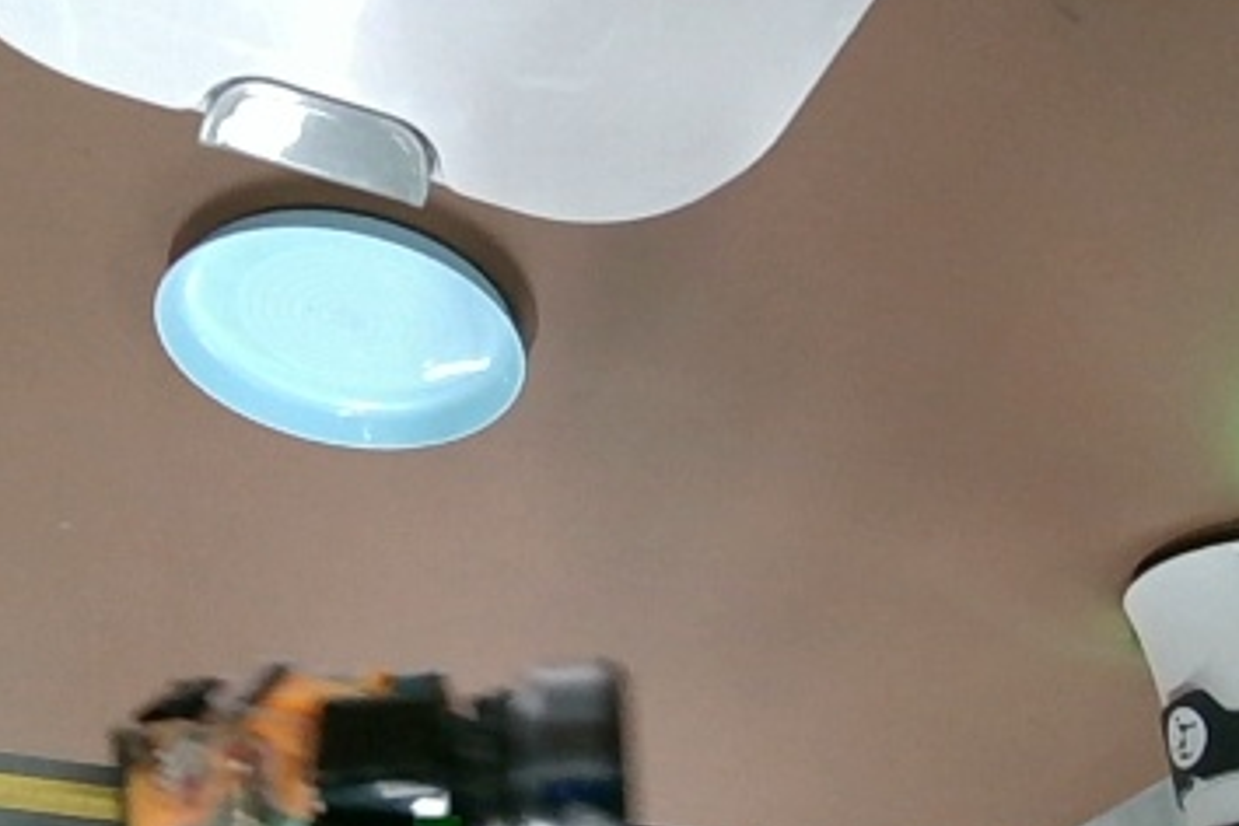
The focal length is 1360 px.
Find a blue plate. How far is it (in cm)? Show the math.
Location: (334, 323)
Opposite edges: (159, 329), (516, 329)
Size in pixels = 516 - 159 = 357 px
Real size ≈ 18.5 cm
Depth = focal length × real size / size in pixels = 1360 × 18.5 / 357 = 70.5 cm
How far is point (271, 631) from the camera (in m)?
1.046
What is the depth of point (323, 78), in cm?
36.7
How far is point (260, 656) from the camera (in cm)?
108.6
